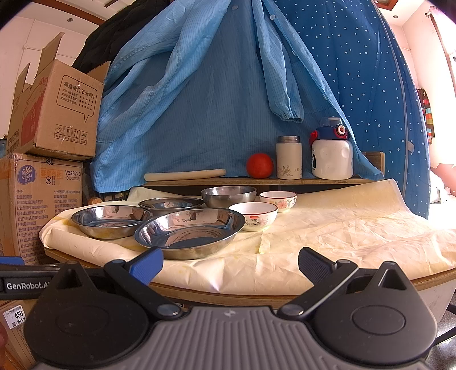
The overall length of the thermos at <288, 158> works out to 10.9 cm.
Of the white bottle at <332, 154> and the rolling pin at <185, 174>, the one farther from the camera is the rolling pin.
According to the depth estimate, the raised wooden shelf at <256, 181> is 52.8 cm from the camera.
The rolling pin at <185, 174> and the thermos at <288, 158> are 27.9 cm apart.
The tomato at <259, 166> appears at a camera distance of 52.6 cm.
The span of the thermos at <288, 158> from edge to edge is 6.6 cm.
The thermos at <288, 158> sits 49.5 cm from the camera.
